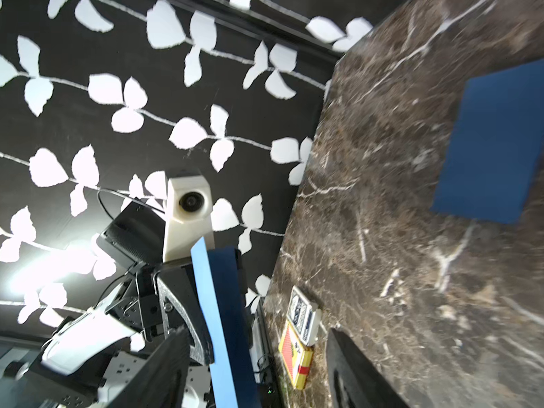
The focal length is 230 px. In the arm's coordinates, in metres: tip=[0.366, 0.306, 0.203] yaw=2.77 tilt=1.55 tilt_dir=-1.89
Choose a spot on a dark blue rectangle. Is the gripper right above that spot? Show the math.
Dark blue rectangle: at (503, 141)
Spot straight below the gripper: right of the image
Error right in the image ≈ 0.110 m (as if seen from straight overhead; perspective puts the point's pixel left of the landing spot)
Error up in the image ≈ 0.134 m
Image right, in the arm's axes = (cos(yaw), sin(yaw)) = (cos(2.77), sin(2.77)) = (-0.932, 0.363)
Image up, in the arm's axes = (-sin(yaw), cos(yaw)) = (-0.363, -0.932)
Move = error right × image right + error up × image up = 0.110 × (-0.932, 0.363) + 0.134 × (-0.363, -0.932) = (-0.151, -0.085) m
Target = tip + move = (0.366, 0.306) + (-0.151, -0.085) = (0.215, 0.221) m
Distance to move = √((-0.151)² + (-0.085)²) = 0.173 m
Lined up (within 0.02 m)? 0.173 ≥ 0.02, so no
